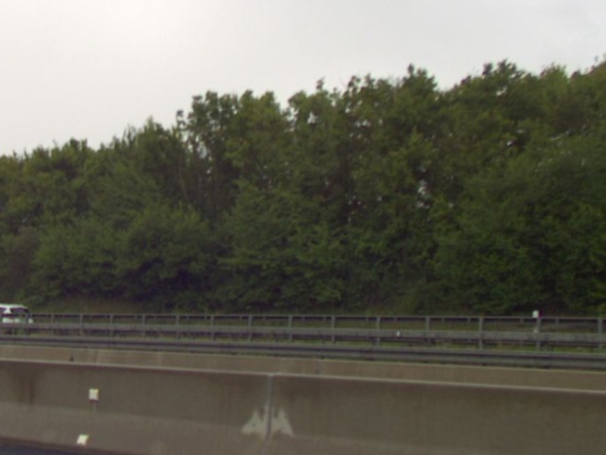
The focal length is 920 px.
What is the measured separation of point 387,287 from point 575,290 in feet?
27.8

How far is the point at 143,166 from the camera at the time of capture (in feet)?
182

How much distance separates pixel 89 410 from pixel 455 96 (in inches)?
1878

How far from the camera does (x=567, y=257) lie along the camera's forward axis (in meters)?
42.5

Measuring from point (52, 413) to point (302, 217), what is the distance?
1620 inches

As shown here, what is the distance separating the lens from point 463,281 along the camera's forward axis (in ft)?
147

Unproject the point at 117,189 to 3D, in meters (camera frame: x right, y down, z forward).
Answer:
(-11.56, -2.41, 57.46)

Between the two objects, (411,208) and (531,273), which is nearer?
(531,273)

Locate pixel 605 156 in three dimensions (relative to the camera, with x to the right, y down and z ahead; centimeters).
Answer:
(1191, -276, 4276)

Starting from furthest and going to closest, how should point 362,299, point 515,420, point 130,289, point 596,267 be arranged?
point 130,289, point 362,299, point 596,267, point 515,420

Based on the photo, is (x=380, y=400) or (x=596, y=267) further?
(x=596, y=267)

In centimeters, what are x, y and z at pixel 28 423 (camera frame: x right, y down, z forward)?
(-261, 184, 856)

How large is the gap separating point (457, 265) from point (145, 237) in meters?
16.3

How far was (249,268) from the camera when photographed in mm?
49069

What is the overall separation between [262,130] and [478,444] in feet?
160

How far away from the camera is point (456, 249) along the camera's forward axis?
44.5 metres

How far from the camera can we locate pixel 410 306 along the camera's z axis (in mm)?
45598

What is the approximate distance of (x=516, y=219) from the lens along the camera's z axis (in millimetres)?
42931

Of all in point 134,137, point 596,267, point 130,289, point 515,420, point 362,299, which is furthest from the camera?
point 134,137

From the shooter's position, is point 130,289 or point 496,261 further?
point 130,289

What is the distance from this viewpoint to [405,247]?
4710cm

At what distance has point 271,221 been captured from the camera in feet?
160

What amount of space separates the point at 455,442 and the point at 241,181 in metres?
52.0
